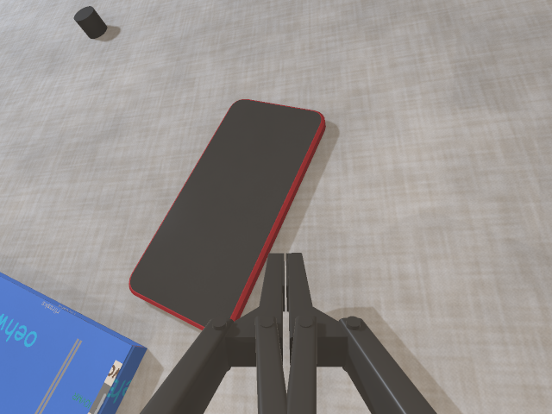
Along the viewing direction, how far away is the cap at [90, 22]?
30.7 cm

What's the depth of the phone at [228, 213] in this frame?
18.4 cm

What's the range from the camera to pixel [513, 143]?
17.1 cm

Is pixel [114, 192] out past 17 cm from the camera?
yes

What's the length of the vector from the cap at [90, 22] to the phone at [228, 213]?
26.0 cm

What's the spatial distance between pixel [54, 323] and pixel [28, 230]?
8.7 cm

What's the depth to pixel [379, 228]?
16.8 cm

